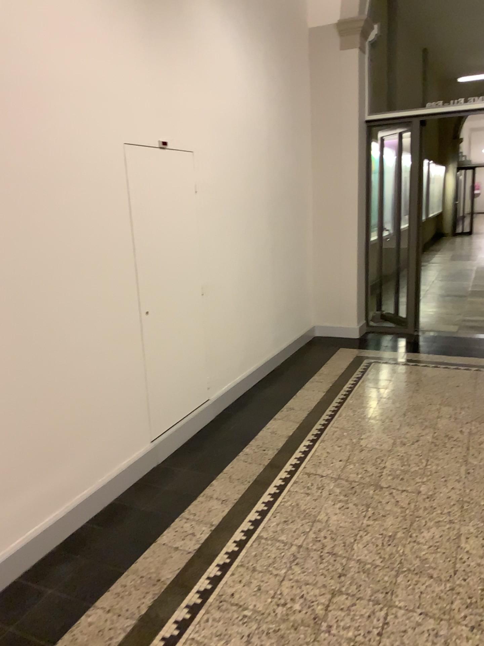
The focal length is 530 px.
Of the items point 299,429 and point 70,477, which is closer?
point 70,477

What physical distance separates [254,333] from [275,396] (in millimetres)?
588

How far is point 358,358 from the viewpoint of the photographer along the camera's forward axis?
15.8 ft

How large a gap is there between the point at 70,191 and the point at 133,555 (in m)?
1.58

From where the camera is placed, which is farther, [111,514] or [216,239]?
[216,239]

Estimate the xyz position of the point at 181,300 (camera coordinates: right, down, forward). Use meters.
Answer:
(-0.36, -0.10, 3.27)

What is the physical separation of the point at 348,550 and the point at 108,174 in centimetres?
201

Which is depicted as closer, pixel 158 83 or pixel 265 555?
pixel 265 555

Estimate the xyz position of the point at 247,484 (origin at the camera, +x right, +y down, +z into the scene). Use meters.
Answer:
(0.03, 0.87, 2.78)

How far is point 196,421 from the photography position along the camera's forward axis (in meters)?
3.44

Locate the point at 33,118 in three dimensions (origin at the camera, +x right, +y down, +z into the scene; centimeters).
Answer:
(-83, -79, 213)

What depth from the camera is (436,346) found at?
4.99m

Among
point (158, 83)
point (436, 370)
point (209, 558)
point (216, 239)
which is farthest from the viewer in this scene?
point (436, 370)

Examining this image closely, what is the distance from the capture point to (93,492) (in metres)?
2.58

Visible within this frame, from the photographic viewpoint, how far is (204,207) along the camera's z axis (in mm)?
3475

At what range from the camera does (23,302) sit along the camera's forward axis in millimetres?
2137

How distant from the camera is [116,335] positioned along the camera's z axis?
2.71m

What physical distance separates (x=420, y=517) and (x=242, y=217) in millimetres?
2431

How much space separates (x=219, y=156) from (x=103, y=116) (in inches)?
48.2

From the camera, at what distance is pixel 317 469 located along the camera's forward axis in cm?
290

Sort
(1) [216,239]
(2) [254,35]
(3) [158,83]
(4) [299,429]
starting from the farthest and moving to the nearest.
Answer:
(2) [254,35], (1) [216,239], (4) [299,429], (3) [158,83]

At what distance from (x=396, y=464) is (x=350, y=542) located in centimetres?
75

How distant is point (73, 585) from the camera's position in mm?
2070
